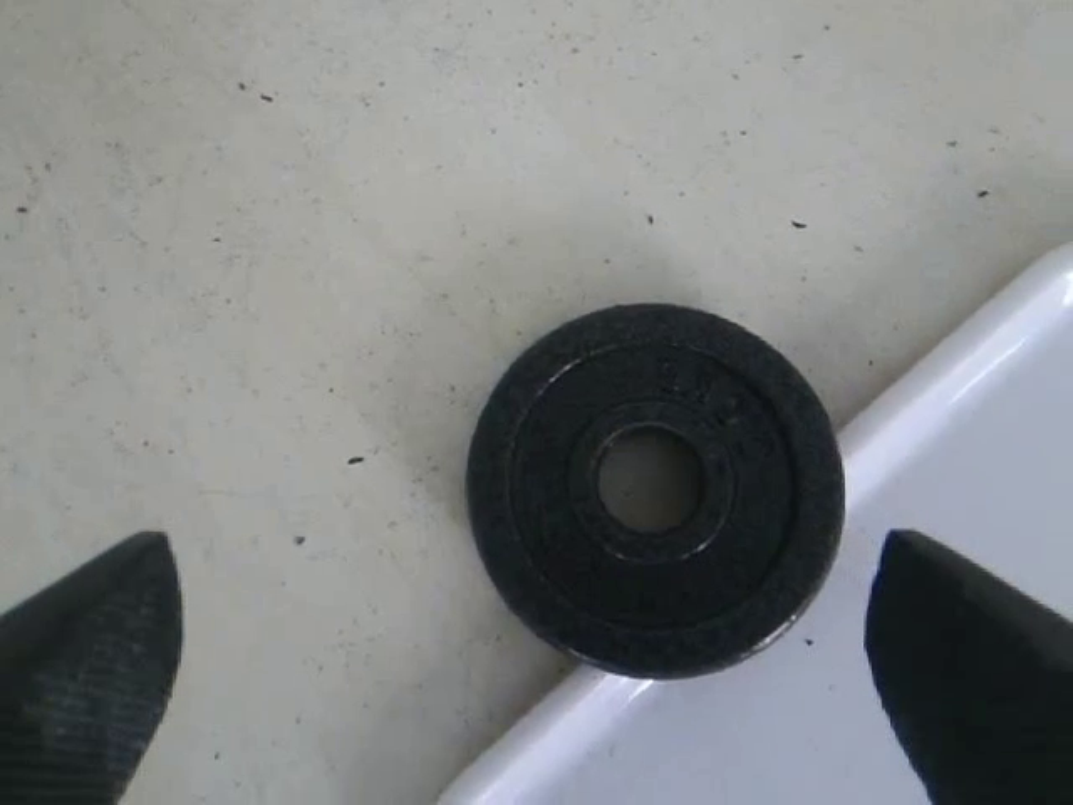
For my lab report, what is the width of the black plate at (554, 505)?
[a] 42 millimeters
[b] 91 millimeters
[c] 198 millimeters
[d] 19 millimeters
b
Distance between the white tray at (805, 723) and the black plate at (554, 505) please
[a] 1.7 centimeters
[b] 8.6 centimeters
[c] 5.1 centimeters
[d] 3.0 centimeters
b
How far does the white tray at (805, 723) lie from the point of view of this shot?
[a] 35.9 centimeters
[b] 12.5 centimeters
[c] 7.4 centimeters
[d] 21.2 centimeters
d
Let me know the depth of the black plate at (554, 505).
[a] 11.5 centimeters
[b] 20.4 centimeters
b
